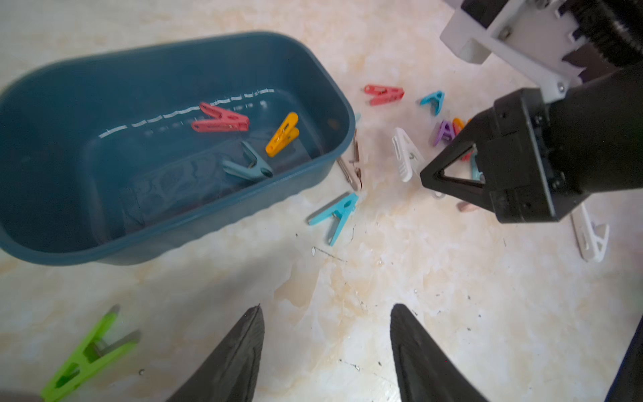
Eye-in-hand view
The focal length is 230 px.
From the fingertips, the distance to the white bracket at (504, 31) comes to 0.19 m.
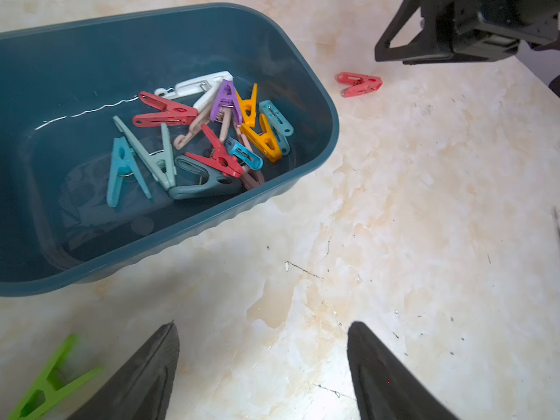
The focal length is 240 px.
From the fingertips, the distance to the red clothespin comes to 0.30 m.
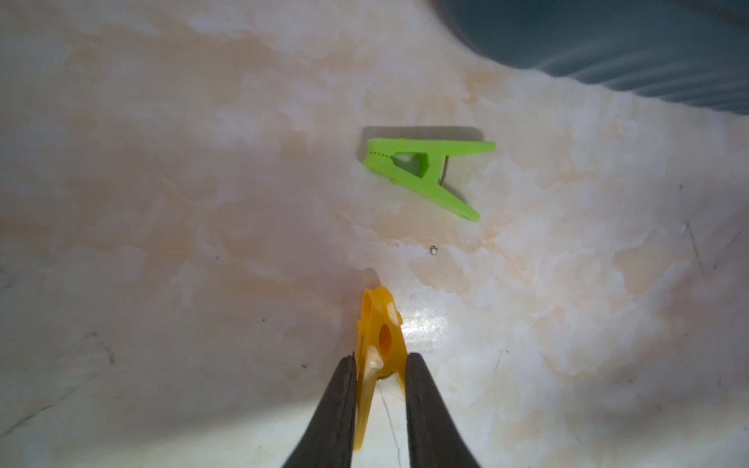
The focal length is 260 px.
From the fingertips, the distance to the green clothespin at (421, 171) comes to 0.07 m.
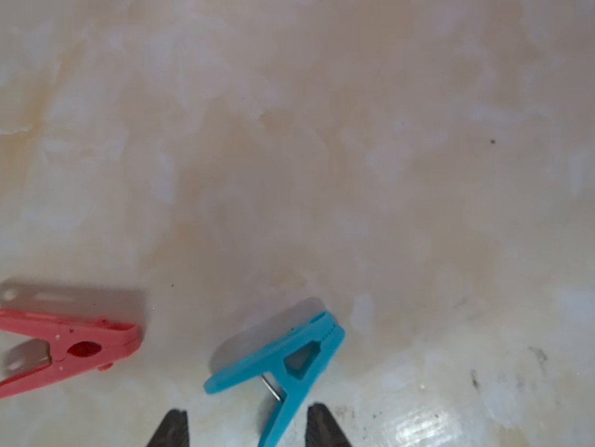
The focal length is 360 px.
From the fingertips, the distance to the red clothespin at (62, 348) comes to 0.07 m.
